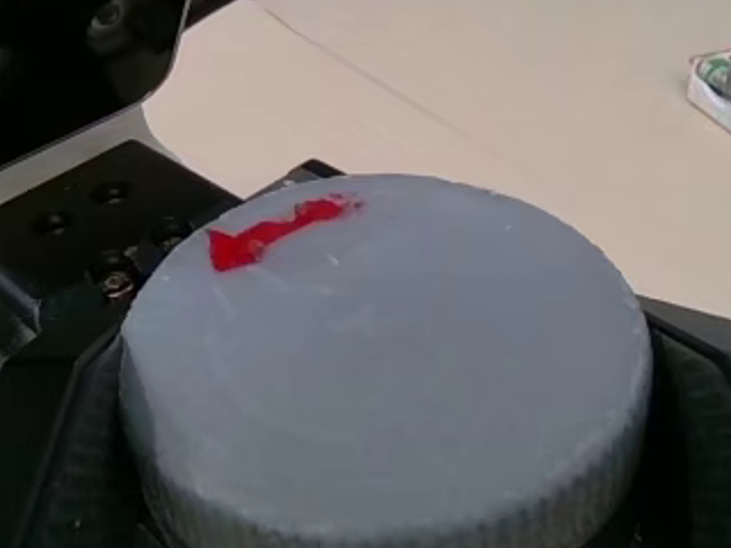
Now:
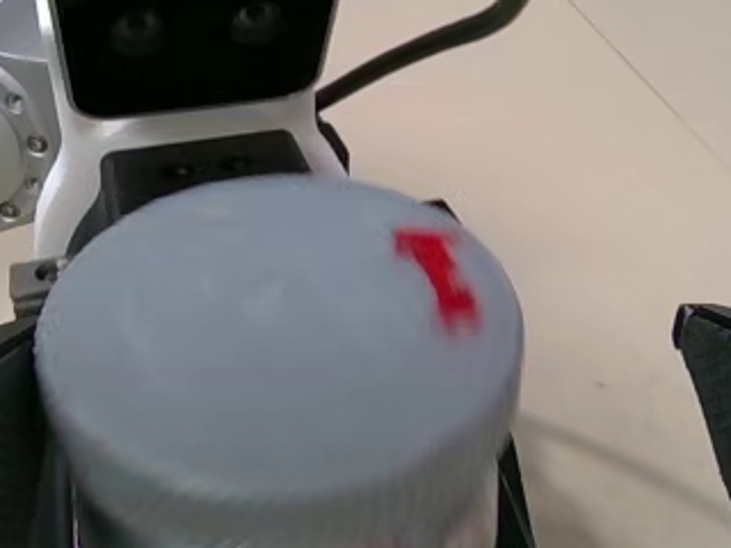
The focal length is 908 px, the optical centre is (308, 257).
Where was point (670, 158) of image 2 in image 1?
[434, 152]
